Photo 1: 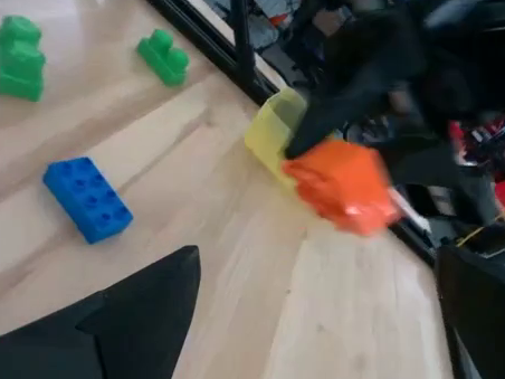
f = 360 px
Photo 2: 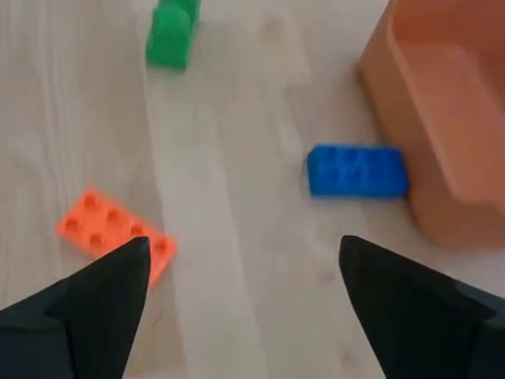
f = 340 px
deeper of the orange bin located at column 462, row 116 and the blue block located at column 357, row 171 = orange bin
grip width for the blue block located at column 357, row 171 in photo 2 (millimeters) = 35
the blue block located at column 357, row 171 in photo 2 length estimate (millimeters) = 67
